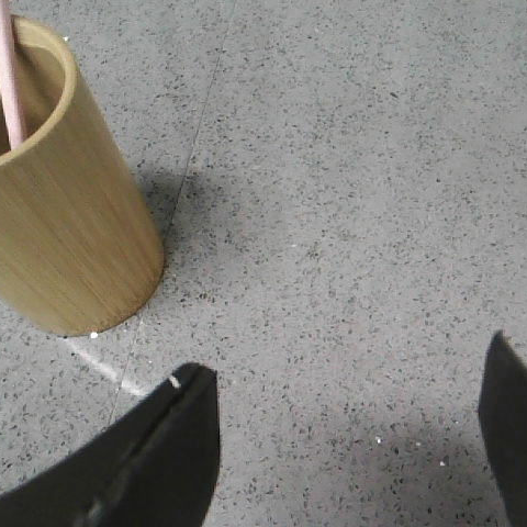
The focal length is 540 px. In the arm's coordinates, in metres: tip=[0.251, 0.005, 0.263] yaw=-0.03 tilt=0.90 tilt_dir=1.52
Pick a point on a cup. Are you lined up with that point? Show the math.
Cup: pixel (77, 251)
Where the gripper would land if it went straight down: (343, 495)
Gap right in the image: about -0.108 m
Gap up in the image: about 0.082 m
Image right, in the arm's axes = (cos(yaw), sin(yaw)) = (cos(-0.03), sin(-0.03)) = (1.000, -0.030)
Image up, in the arm's axes = (-sin(yaw), cos(yaw)) = (0.030, 1.000)
Move = gap right * image right + gap up * image up = -0.108 * (1.000, -0.030) + 0.082 * (0.030, 1.000) = (-0.106, 0.085) m
Goal = tip + move = (0.251, 0.005) + (-0.106, 0.085) = (0.145, 0.090) m
Distance to move = sqrt((-0.106)^2 + 0.085^2) = 0.136 m
Lined up (within 0.02 m)? 0.136 >= 0.02, so no
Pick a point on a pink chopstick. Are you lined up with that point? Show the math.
Pink chopstick: pixel (13, 112)
Where the gripper would land if it went straight down: (343, 495)
Gap right in the image: about -0.131 m
Gap up in the image: about 0.128 m
Image right, in the arm's axes = (cos(yaw), sin(yaw)) = (cos(-0.03), sin(-0.03)) = (1.000, -0.030)
Image up, in the arm's axes = (-sin(yaw), cos(yaw)) = (0.030, 1.000)
Move = gap right * image right + gap up * image up = -0.131 * (1.000, -0.030) + 0.128 * (0.030, 1.000) = (-0.127, 0.132) m
Goal = tip + move = (0.251, 0.005) + (-0.127, 0.132) = (0.124, 0.137) m
Distance to move = sqrt((-0.127)^2 + 0.132^2) = 0.183 m
Lined up (within 0.02 m)? 0.183 >= 0.02, so no
